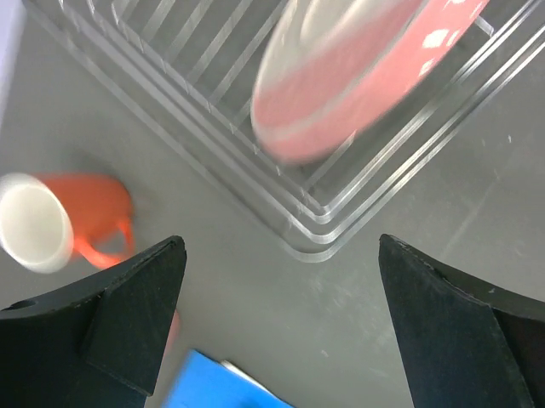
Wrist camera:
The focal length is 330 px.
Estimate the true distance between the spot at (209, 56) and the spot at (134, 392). 306 millimetres
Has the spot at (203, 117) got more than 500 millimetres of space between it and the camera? No
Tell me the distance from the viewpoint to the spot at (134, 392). 102 millimetres
